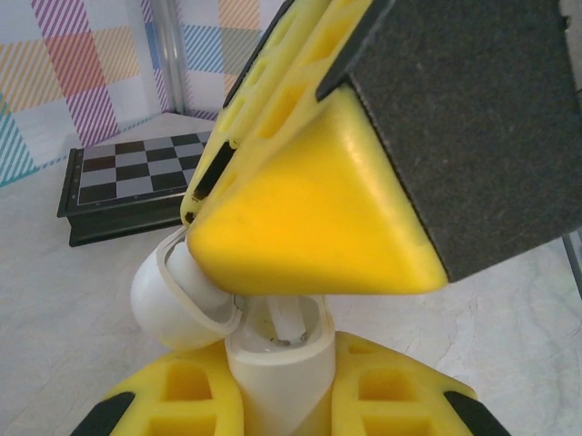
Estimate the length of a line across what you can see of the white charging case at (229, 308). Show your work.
True span: about 4.2 cm
Endpoints: (161, 242), (327, 403)
Span in the image = sqrt((327 - 161)^2 + (403 - 242)^2) = 231 px
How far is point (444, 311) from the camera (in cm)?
32.6
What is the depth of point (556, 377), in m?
0.27
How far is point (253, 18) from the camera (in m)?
0.67
